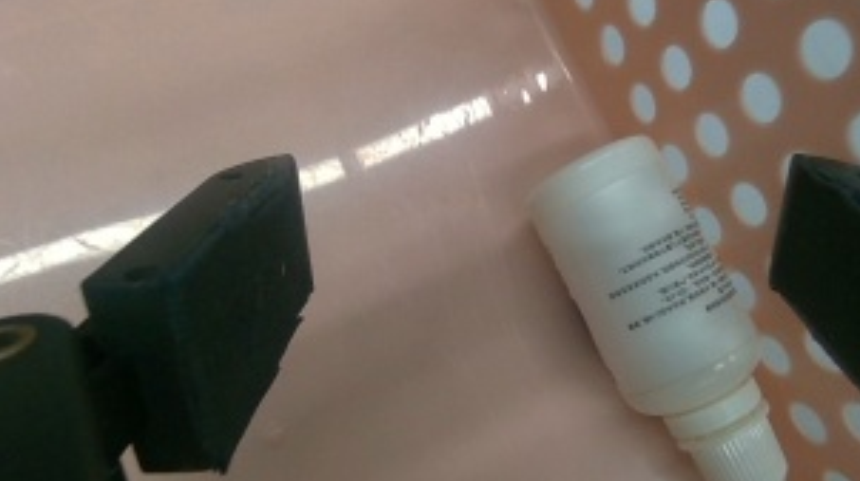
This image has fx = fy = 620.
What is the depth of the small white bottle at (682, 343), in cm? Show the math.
Physical span ≈ 2.8 cm
Endpoints: (617, 377), (746, 311)
Span in pixels = √((746 − 617)² + (377 − 311)²) = 145 px
Distance from the camera = focal length × physical span ÷ span in pixels = 620 × 2.8 ÷ 145 = 12.0 cm
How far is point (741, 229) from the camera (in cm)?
12.1
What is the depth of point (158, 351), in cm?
6.4
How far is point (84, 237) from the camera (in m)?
0.125
